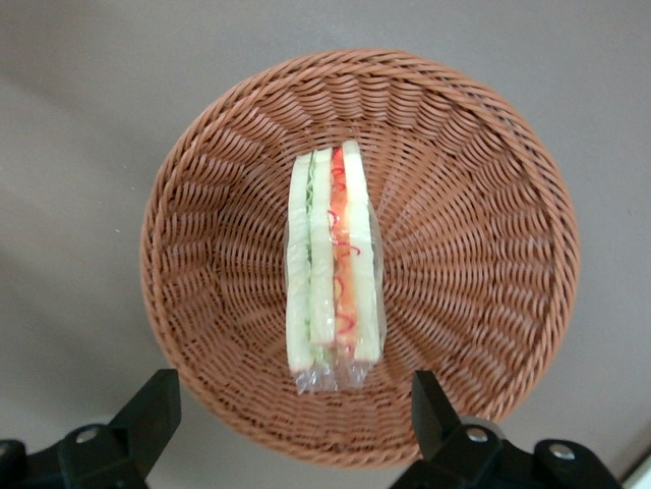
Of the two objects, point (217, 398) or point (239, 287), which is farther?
point (239, 287)

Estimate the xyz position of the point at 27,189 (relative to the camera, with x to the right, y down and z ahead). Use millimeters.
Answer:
(-244, -49, 319)

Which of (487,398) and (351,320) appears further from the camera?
(487,398)

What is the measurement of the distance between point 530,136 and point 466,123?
38 millimetres

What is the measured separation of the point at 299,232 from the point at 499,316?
0.17 meters

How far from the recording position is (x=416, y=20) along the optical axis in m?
0.28

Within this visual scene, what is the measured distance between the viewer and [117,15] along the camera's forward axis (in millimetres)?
285

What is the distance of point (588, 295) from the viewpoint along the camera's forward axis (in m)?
0.32

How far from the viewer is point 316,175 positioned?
10.20 inches

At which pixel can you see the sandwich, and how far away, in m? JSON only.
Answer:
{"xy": [334, 267], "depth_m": 0.218}

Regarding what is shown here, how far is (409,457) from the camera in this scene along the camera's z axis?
0.29 m

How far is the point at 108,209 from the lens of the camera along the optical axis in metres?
0.32

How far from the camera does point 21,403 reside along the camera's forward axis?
367 mm

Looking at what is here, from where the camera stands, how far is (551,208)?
242 millimetres

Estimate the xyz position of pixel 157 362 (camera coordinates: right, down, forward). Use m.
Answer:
(-0.152, 0.100, 0.350)

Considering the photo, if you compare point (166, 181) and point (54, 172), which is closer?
point (166, 181)

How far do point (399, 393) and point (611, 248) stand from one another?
0.20 m

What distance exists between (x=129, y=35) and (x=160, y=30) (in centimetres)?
2.3
